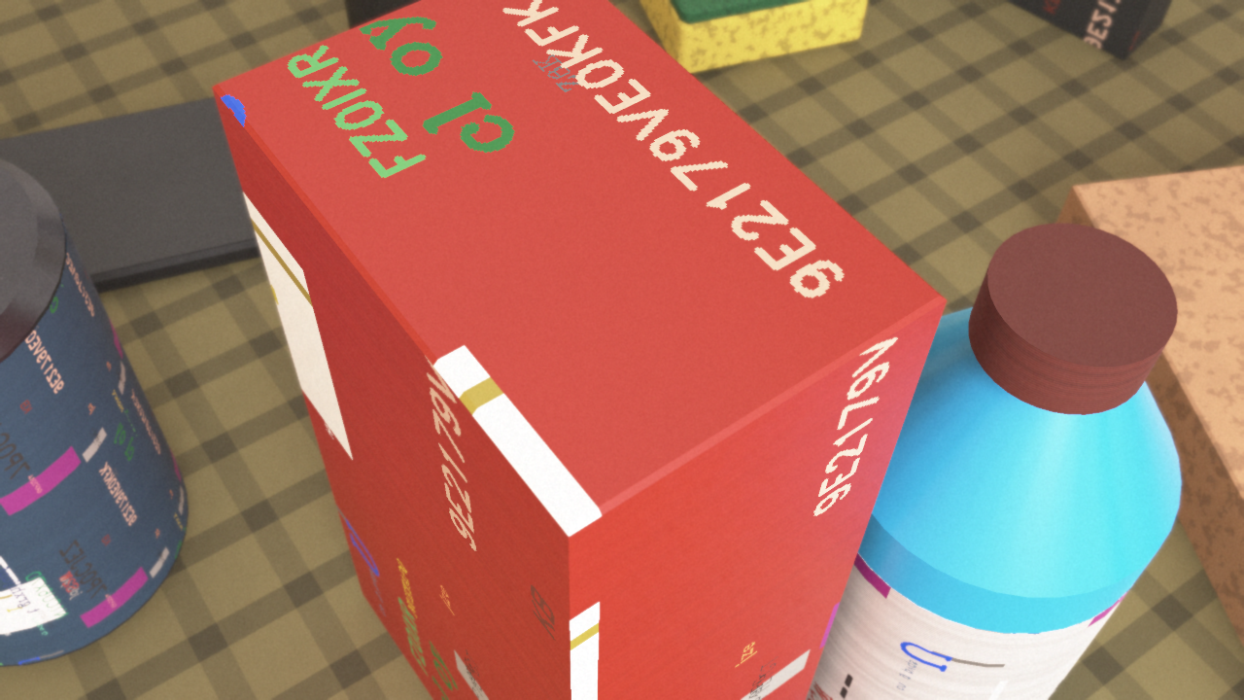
Prompt: I need the depth offset of the point at column 407, row 674 relative to the point at column 725, row 346, please.
Response: It's 0.151 meters farther away.

Prompt: The bottle at column 1016, row 481 — depth?
Response: Estimated at 0.215 meters.

Prompt: If you stretched a string from the bottle at column 1016, row 481 straight to the point at column 360, row 543, how long would it be?
Response: That's roughly 0.148 meters.

Prompt: Give the depth of the point at column 360, row 543 relative to the camera.
Response: It's 0.290 meters away.

Prompt: what is distance of the point at column 840, row 675 to the camera
Response: I'd say 0.275 meters.

Prompt: Between the point at column 1076, row 677 and the point at column 742, row 131, which is further from where the shot was taken?
Response: The point at column 1076, row 677 is the farther one.

Prompt: I'd like the distance from the camera to the point at column 386, row 288.
Response: Approximately 0.170 meters.

